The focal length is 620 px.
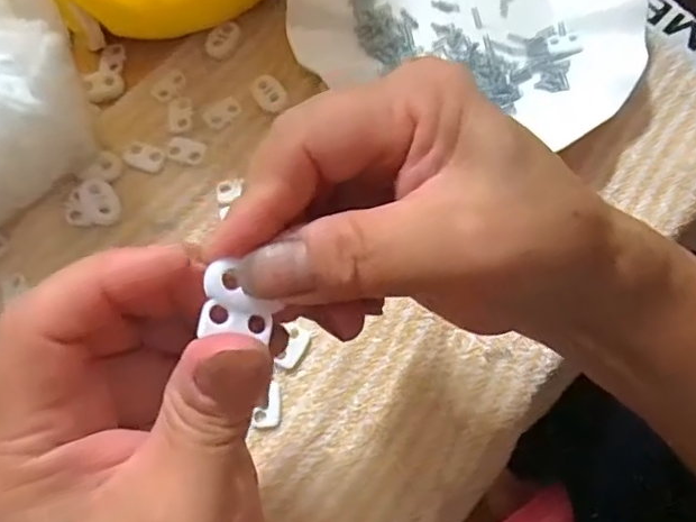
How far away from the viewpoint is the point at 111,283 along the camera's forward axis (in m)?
0.156

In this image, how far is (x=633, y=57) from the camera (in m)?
0.307

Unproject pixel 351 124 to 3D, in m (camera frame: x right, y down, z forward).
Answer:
(0.001, -0.035, 0.157)

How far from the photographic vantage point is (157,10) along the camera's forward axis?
28.7cm

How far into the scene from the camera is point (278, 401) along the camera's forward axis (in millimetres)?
271

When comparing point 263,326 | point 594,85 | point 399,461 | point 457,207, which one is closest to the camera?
point 457,207

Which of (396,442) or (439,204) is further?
(396,442)

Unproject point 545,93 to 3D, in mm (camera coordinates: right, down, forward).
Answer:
(103, -87, 313)

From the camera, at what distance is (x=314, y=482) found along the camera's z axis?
26.4 centimetres

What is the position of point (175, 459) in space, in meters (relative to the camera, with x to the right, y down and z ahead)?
(-0.041, 0.047, 0.157)

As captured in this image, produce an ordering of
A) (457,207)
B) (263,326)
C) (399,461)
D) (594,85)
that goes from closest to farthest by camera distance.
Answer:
(457,207) → (263,326) → (399,461) → (594,85)

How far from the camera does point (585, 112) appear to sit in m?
0.302

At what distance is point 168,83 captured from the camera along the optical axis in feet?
1.041

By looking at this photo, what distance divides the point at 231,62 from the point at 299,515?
0.220 m

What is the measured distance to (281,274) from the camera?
158 mm

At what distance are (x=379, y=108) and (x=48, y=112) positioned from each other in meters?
0.160

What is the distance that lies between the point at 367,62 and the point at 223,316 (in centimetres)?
19.8

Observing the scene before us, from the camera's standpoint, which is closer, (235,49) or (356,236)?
(356,236)

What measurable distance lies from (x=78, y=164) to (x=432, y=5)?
20.1cm

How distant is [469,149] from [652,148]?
207 millimetres

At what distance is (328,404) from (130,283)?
13.5cm

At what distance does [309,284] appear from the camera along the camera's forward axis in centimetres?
15.9

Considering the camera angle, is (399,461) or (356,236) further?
(399,461)
